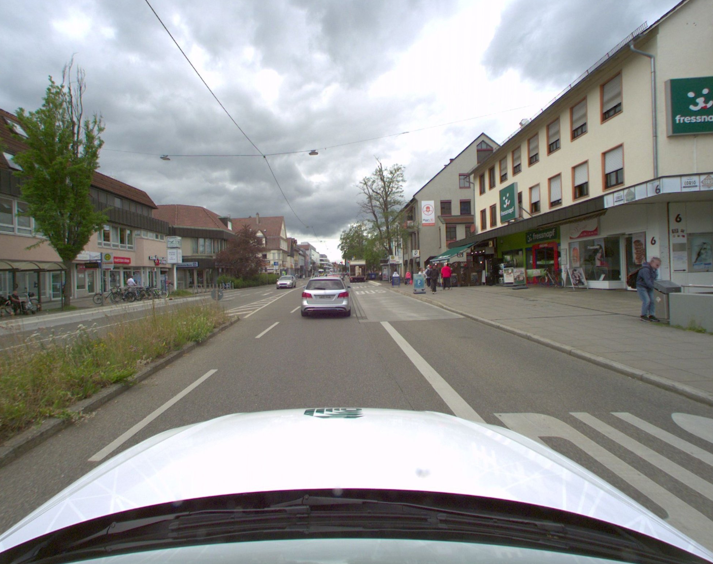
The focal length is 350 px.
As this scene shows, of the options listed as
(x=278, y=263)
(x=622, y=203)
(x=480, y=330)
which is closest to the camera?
(x=480, y=330)

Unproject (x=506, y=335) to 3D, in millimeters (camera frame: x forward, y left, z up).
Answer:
(8467, -3391, -1199)

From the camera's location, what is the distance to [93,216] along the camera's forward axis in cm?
1909

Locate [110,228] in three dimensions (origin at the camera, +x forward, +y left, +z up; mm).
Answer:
(32277, 24001, 5155)

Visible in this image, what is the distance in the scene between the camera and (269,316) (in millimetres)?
13016

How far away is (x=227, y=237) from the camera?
5087 cm

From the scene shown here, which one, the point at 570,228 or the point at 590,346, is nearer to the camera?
the point at 590,346

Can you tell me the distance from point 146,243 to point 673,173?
138 feet

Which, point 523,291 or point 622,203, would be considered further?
point 523,291

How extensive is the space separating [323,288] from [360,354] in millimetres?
5454

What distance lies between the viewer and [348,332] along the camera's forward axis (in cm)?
922

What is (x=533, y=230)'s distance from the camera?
883 inches

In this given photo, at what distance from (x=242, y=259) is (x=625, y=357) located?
150 ft

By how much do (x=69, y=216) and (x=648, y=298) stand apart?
1017 inches

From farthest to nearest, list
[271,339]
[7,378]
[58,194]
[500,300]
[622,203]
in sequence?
[58,194] → [500,300] → [622,203] → [271,339] → [7,378]

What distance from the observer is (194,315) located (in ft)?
25.7

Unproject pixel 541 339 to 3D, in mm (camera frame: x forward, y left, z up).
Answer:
(7557, -3715, -1147)

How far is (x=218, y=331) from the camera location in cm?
919

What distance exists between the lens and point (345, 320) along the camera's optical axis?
1182cm

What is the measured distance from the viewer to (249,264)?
147 ft

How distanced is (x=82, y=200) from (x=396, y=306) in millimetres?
17993

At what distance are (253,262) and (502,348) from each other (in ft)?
135

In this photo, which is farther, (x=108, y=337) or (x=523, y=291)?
(x=523, y=291)
